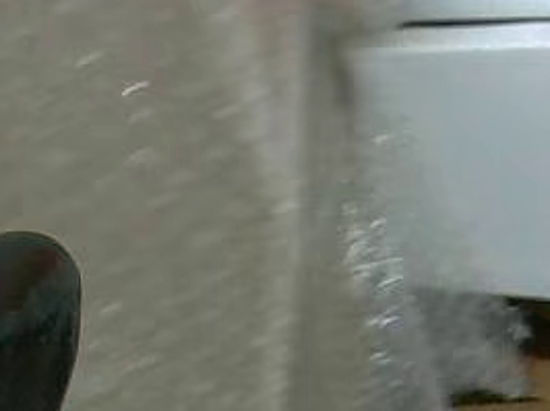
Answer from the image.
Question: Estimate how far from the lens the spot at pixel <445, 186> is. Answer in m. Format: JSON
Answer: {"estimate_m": 0.401}

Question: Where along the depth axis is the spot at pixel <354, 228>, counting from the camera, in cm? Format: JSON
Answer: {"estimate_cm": 37.7}

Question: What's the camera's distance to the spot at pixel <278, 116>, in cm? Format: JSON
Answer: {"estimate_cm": 24.7}

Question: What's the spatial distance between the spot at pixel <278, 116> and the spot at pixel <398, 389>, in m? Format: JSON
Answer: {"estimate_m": 0.199}

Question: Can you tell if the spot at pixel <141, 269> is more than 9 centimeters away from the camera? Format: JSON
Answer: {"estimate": true}

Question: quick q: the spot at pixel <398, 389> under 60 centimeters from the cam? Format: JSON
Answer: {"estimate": true}

